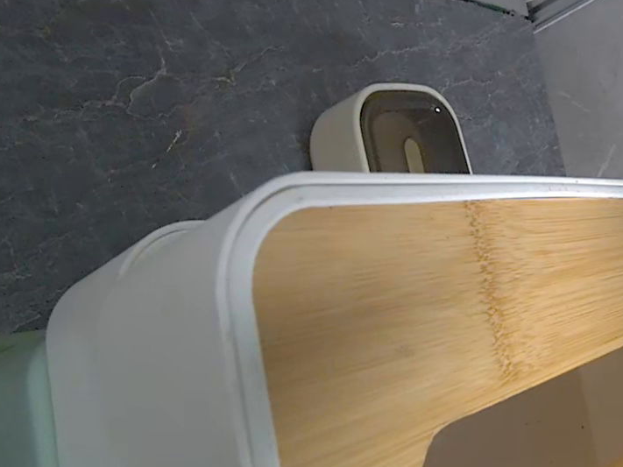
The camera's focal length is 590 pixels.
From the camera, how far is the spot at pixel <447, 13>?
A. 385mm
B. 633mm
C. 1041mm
B. 633mm
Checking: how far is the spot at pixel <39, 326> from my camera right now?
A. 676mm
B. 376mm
B. 376mm
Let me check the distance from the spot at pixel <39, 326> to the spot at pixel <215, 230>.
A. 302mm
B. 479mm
A. 302mm
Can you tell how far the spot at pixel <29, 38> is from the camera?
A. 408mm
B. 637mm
A. 408mm
